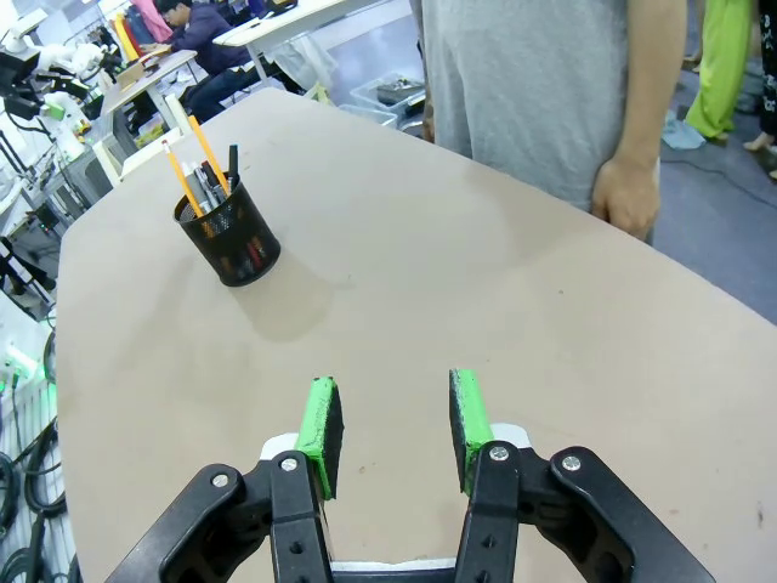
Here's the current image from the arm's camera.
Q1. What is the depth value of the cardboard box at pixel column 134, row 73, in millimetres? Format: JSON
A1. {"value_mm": 2121}

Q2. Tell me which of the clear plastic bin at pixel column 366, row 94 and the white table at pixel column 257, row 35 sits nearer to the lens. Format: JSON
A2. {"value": "white table"}

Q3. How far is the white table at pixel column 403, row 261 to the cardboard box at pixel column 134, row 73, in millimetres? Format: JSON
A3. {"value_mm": 2686}

